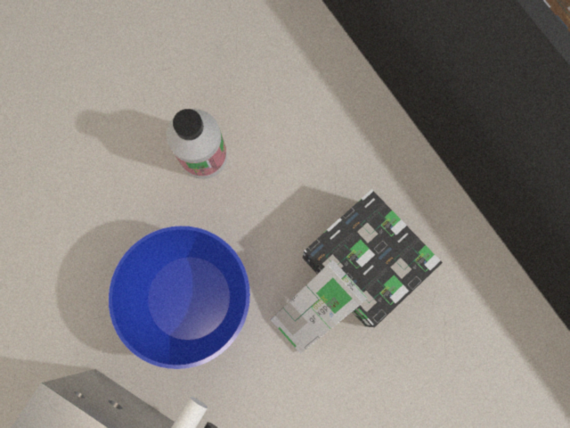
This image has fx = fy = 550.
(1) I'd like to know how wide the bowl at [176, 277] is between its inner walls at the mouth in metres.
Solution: 0.14
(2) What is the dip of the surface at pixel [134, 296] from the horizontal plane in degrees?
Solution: 62
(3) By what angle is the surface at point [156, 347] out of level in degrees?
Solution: 65
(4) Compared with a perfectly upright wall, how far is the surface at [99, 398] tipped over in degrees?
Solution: 0
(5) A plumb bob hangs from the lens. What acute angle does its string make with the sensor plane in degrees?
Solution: 79
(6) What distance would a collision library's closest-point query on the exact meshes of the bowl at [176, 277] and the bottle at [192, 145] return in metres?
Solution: 0.07
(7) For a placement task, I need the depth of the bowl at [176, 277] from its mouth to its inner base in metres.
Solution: 0.06
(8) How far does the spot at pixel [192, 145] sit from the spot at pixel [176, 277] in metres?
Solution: 0.16
